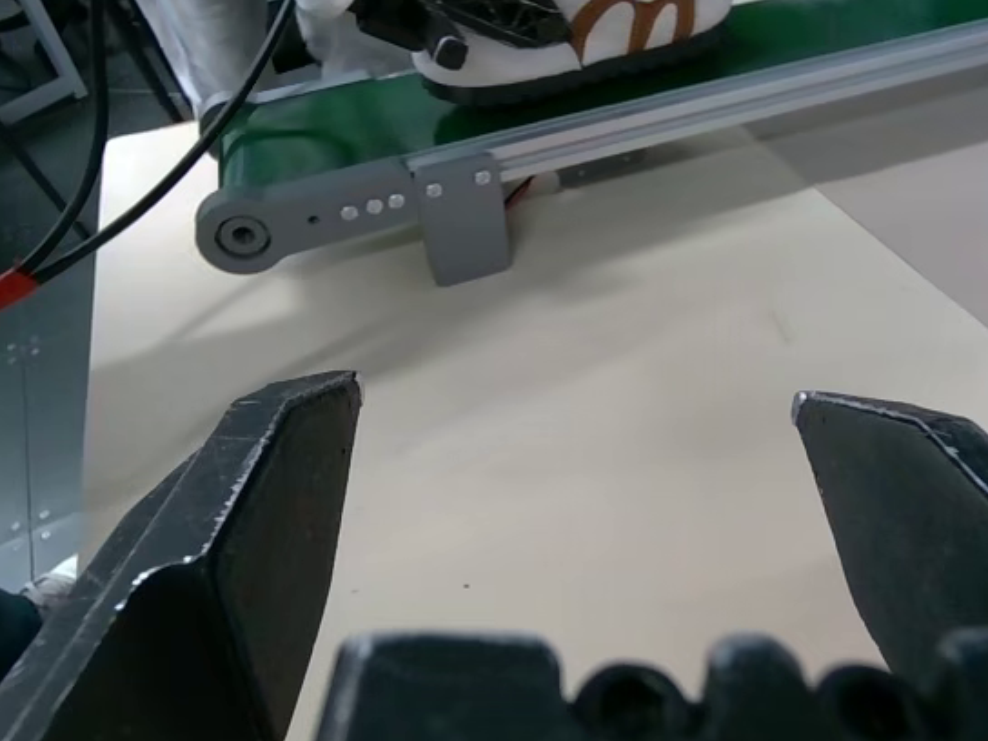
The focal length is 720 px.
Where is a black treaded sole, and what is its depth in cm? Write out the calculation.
Location: (520, 93)
Edges: (436, 98), (718, 44)
Apparent size = √((718 - 436)² + (98 - 44)²) = 287 px
Actual size ≈ 14.0 cm
Depth = focal length · actual size / apparent size = 720 · 14.0 / 287 = 35.1 cm
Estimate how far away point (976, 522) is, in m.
0.067
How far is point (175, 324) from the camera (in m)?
0.347
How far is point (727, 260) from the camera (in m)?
0.345
